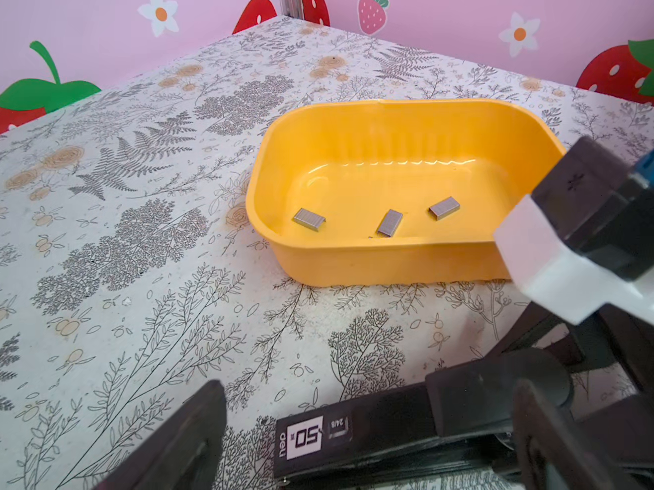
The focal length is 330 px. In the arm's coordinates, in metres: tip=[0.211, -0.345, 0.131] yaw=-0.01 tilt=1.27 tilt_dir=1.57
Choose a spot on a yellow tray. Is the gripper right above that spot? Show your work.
Yellow tray: at (353, 160)
Going straight down, the gripper lands at: (376, 465)
Error right in the image ≈ -0.019 m
Error up in the image ≈ 0.250 m
Image right, in the arm's axes = (cos(yaw), sin(yaw)) = (cos(-0.01), sin(-0.01)) = (1.000, -0.010)
Image up, in the arm's axes = (-sin(yaw), cos(yaw)) = (0.010, 1.000)
Move = error right × image right + error up × image up = -0.019 × (1.000, -0.010) + 0.250 × (0.010, 1.000) = (-0.017, 0.250) m
New position = tip + move = (0.211, -0.345) + (-0.017, 0.250) = (0.194, -0.095) m
Length of the move = √((-0.017)² + 0.250²) = 0.251 m
Lined up (within 0.02 m)? 0.251 ≥ 0.02, so no
